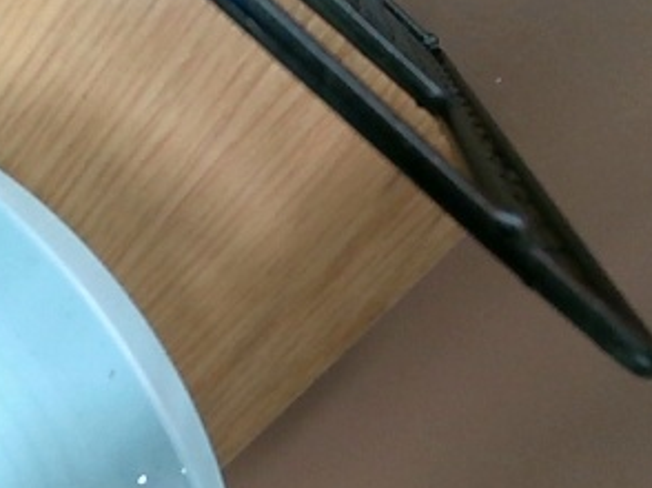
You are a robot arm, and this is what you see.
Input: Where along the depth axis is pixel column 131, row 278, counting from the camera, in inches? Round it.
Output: Estimated at 8 in.
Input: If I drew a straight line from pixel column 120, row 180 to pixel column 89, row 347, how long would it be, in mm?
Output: Approximately 48 mm.
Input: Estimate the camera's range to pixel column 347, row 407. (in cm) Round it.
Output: That's 40 cm.
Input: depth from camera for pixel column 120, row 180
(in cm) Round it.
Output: 19 cm, roughly.
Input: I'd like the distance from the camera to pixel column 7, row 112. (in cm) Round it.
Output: Maybe 18 cm.
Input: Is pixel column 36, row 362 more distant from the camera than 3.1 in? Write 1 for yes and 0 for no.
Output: 1
